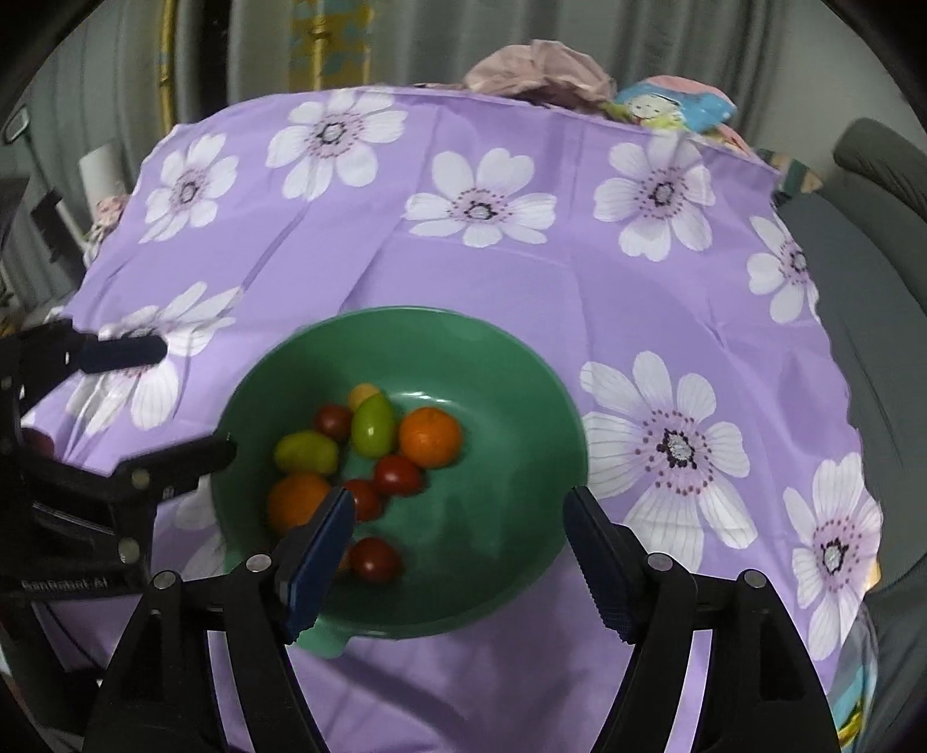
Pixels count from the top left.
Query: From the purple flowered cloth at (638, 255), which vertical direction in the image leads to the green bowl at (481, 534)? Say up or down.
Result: Down.
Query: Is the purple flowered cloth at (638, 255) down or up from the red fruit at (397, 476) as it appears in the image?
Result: Up.
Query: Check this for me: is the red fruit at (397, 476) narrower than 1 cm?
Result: No.
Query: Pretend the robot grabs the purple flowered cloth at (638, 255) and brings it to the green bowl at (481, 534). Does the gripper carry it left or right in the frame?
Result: Left.
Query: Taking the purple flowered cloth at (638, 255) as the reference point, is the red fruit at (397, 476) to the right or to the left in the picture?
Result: Left.
